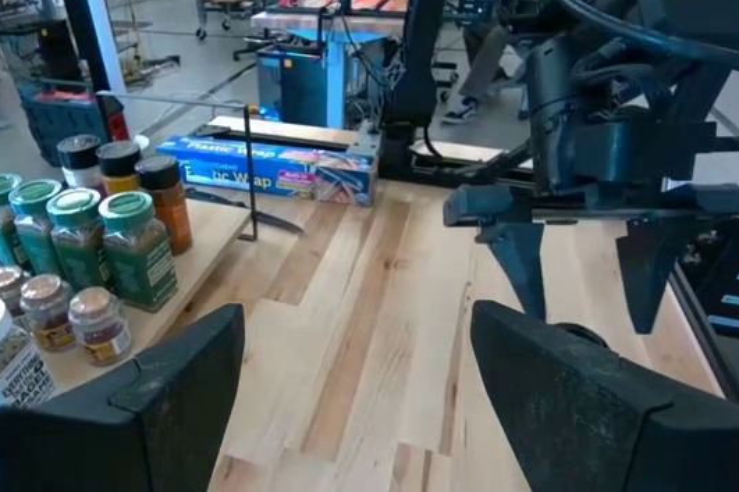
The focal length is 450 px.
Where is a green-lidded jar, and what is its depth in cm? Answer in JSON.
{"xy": [137, 243], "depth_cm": 38.5}
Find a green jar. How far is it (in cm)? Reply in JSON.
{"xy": [28, 198], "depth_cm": 39.5}
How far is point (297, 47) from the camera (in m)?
2.70
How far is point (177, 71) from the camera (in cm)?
432.4
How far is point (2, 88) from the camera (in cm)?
387.2
